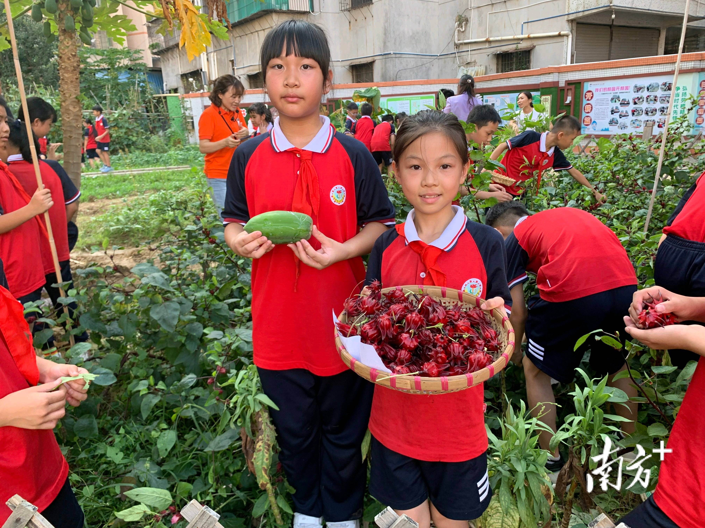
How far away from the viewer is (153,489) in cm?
194

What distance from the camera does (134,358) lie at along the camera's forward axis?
3.18 meters

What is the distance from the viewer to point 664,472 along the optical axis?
1.50 meters

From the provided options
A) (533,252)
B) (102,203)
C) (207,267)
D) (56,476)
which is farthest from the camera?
(102,203)

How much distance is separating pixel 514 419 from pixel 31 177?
11.7 feet

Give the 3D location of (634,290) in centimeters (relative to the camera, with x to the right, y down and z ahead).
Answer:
(152, 14, 264)

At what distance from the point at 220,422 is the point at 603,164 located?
425cm

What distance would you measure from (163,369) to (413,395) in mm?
2092

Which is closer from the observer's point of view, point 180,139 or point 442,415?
point 442,415

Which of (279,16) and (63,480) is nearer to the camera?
(63,480)

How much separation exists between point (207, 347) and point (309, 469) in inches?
41.7

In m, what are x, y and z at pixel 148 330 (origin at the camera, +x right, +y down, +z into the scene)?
(-1.28, 0.42, 3.09)

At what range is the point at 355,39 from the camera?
19.6 meters

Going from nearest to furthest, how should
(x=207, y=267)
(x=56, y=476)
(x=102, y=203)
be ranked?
(x=56, y=476) < (x=207, y=267) < (x=102, y=203)

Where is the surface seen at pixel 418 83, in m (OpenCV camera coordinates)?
(2.04, -5.58, 15.23)

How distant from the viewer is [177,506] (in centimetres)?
229

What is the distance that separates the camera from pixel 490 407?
2.97 meters

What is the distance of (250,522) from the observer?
236 centimetres

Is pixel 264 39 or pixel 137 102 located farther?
pixel 137 102

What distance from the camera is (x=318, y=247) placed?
6.28ft

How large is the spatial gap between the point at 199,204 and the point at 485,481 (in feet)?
11.1

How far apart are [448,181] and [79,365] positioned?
2.10 metres

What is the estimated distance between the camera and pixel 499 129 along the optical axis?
604 cm
